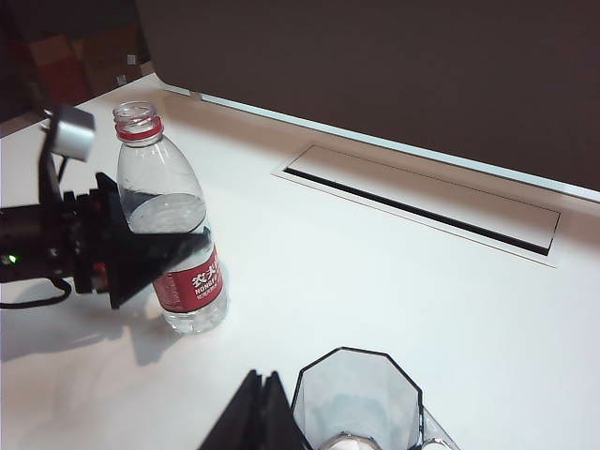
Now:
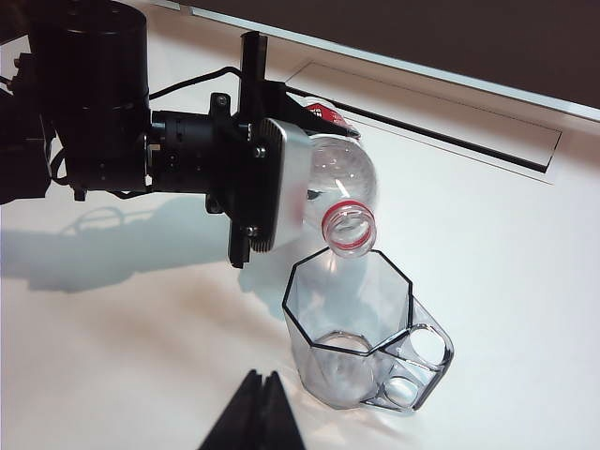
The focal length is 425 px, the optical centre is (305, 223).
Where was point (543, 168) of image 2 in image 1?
[544, 250]
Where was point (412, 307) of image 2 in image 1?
[423, 420]
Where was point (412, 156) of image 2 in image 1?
[415, 238]
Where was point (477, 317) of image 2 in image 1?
[490, 414]
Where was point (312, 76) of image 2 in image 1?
[314, 158]
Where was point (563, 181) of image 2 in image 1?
[566, 264]
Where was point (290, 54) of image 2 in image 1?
[294, 137]
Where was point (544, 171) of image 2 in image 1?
[545, 253]
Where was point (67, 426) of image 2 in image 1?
out of view
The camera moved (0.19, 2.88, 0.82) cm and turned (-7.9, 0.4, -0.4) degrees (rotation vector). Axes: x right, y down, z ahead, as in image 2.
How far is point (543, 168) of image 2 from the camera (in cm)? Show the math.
Match in image 1: (544, 250)
Lens distortion: small
With the camera's turn undone = (544, 250) rotated by (7.9, -0.4, 0.4) degrees = (540, 193)
Disparity in y = 193 − 168 = 25 px
Pixels from centre = 193 − 223 = -30 px
Depth = (focal length × move down − pixels from centre × move ahead) / disparity = (425 × 2.88 − (-30) × 0.82) / 25 = (1224 − (-24.6)) / 25 = 1248.6 / 25 = 49.9 cm
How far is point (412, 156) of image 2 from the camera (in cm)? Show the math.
Match in image 1: (415, 238)
Lens distortion: small
With the camera's turn undone = (415, 238) rotated by (7.9, -0.4, 0.4) degrees = (412, 180)
Disparity in y = 180 − 156 = 24 px
Pixels from centre = 180 − 223 = -43 px
Depth = (focal length × move down − pixels from centre × move ahead) / disparity = (425 × 2.88 − (-43) × 0.82) / 24 = (1224 − (-35.26)) / 24 = 1259.26 / 24 = 52.5 cm
